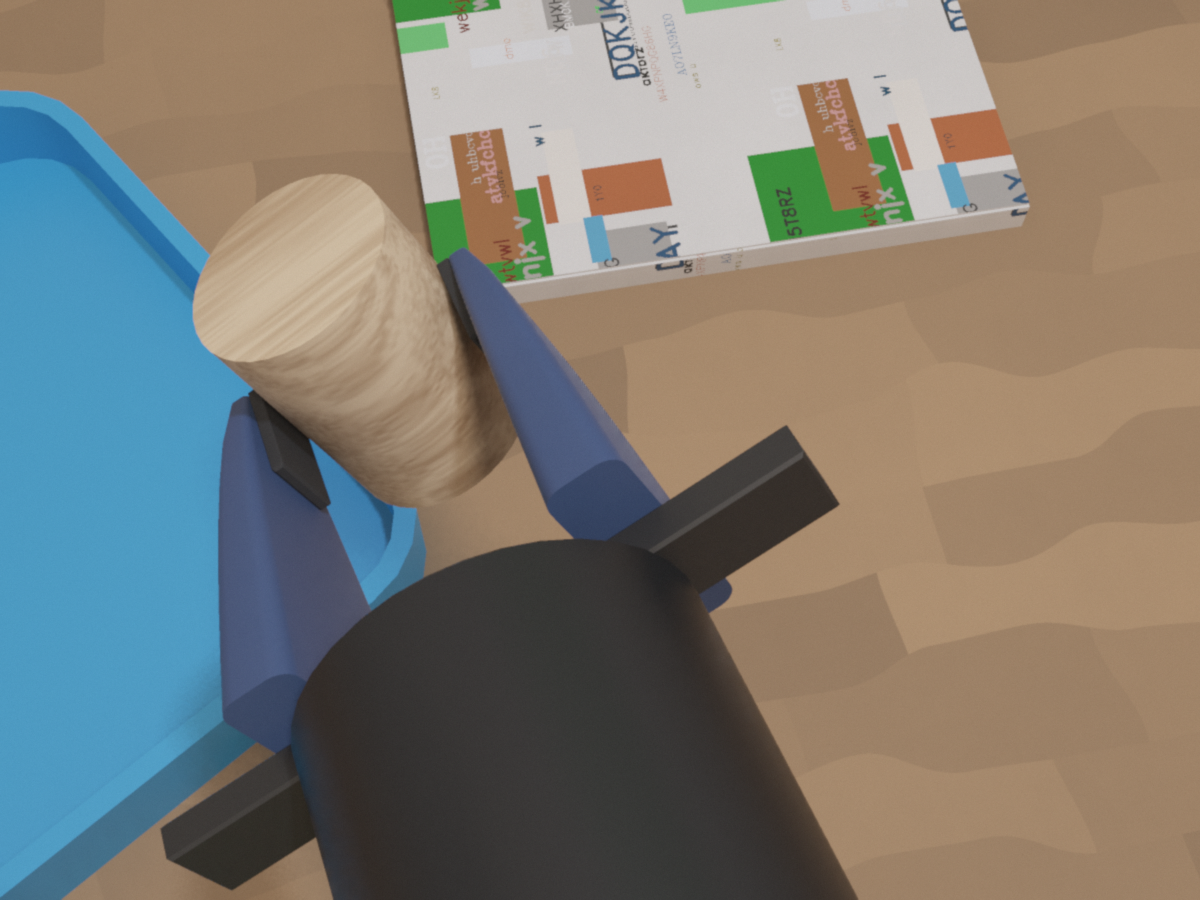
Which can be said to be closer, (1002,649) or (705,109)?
(1002,649)

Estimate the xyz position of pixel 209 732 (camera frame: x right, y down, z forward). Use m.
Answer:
(-0.112, 0.081, 0.467)

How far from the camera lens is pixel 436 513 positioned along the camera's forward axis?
0.533m

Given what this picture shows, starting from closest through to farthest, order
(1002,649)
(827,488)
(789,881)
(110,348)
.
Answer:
1. (789,881)
2. (827,488)
3. (1002,649)
4. (110,348)

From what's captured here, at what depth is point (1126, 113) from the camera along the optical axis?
605 mm

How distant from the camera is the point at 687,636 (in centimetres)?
19.8

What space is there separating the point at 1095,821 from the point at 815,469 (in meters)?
0.323

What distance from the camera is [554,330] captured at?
1.849 ft

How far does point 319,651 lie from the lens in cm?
22.4

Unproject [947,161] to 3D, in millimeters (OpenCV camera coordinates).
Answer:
(124, -103, 579)

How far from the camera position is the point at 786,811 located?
0.600 ft

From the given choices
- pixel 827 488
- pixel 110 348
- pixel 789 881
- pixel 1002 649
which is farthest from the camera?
pixel 110 348

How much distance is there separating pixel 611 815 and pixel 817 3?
0.491 meters

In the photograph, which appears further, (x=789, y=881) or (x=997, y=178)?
(x=997, y=178)

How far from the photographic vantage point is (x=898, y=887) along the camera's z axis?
0.481 metres

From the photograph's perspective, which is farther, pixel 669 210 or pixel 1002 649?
pixel 669 210

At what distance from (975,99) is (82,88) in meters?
0.331

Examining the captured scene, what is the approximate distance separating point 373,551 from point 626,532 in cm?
32.0

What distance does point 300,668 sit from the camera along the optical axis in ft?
0.702

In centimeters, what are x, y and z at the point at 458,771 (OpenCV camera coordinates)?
(-1.6, 3.6, 17.9)

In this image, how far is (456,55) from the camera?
23.59 inches

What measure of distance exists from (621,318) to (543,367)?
345 millimetres

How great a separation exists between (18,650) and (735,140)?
29.8 cm
